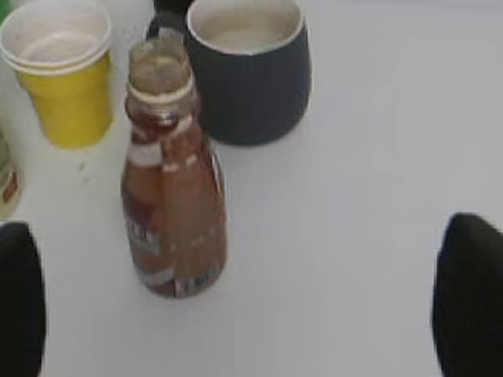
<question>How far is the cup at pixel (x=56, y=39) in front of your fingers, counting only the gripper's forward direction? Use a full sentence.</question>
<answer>The forward offset of the cup at pixel (x=56, y=39) from the gripper's fingertips along the gripper's axis is 398 millimetres.</answer>
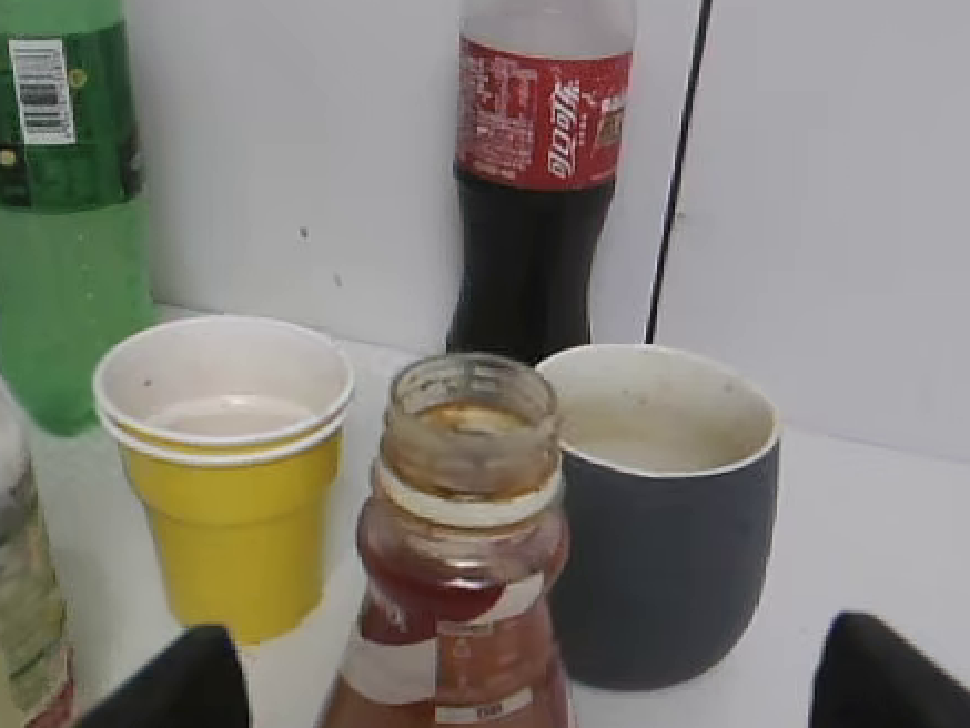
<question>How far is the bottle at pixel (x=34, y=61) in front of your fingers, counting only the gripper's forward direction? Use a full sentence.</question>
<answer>The forward offset of the bottle at pixel (x=34, y=61) from the gripper's fingertips along the gripper's axis is 266 millimetres.</answer>
